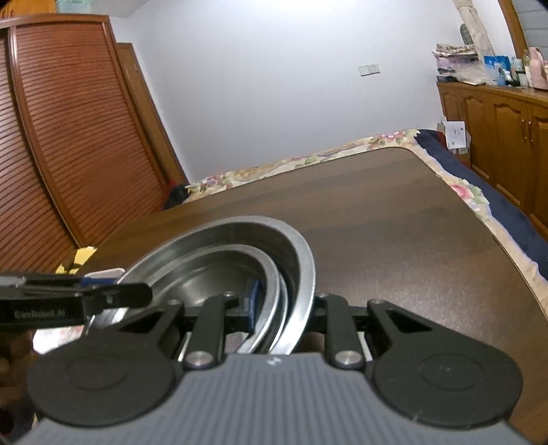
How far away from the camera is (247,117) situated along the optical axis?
84.08 inches

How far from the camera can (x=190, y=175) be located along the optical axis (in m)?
2.550

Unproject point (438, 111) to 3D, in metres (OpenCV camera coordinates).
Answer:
(1.455, -1.010, 1.748)

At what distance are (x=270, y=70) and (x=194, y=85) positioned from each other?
2.388 ft

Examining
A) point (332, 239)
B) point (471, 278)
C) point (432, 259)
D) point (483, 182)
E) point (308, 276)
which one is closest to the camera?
point (308, 276)

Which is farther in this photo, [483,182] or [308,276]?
[483,182]

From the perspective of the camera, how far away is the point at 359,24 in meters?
1.515

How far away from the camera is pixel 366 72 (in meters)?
1.738

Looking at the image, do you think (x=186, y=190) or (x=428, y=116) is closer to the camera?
(x=186, y=190)

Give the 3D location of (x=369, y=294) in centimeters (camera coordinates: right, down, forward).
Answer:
(6.8, 4.9, 16.9)

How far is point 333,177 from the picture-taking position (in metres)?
0.372

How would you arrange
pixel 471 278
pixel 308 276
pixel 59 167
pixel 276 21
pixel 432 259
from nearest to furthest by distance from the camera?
pixel 308 276 < pixel 471 278 < pixel 432 259 < pixel 59 167 < pixel 276 21

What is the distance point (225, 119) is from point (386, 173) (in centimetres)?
215.0

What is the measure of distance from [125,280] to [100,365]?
0.149m

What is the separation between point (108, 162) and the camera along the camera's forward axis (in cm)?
105.7

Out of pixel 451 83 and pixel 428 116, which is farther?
pixel 428 116

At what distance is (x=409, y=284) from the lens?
0.161 meters

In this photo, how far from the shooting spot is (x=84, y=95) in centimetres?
89.3

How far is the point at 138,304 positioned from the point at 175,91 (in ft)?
8.216

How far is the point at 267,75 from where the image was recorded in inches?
75.07

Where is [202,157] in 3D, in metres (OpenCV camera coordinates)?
(-0.720, -0.679, 2.420)

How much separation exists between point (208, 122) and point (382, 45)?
1733mm

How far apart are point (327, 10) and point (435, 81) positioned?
1092mm
